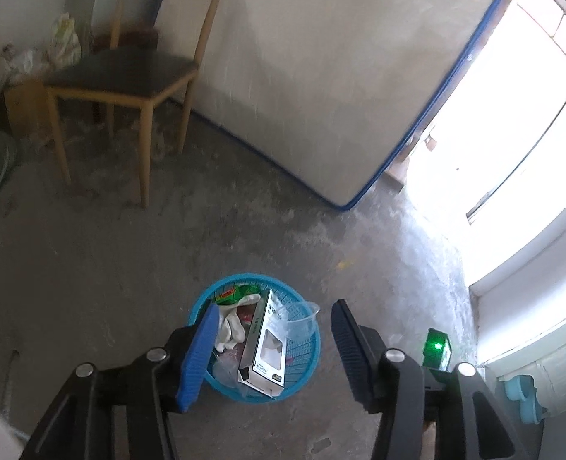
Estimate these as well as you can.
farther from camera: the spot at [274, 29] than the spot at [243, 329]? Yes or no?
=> Yes
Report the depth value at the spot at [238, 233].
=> Approximately 82.4 cm
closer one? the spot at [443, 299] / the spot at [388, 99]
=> The spot at [388, 99]
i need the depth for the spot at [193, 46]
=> Approximately 92.7 cm
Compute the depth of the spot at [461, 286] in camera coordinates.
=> Approximately 121.3 cm
